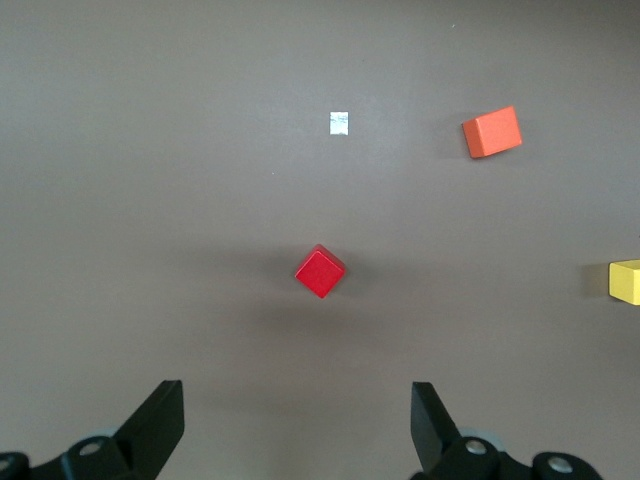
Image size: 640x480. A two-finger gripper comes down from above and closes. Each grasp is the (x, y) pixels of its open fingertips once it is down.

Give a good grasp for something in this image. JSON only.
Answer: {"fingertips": [[299, 252], [340, 284]]}

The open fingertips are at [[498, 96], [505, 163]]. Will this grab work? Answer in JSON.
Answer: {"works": true}

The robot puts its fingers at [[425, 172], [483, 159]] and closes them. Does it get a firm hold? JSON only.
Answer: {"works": false, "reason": "finger_hits_object"}

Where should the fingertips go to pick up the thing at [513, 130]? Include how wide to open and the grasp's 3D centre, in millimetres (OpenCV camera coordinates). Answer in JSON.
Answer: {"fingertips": [[483, 104], [494, 162]], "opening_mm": 78, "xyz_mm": [220, -146, 510]}

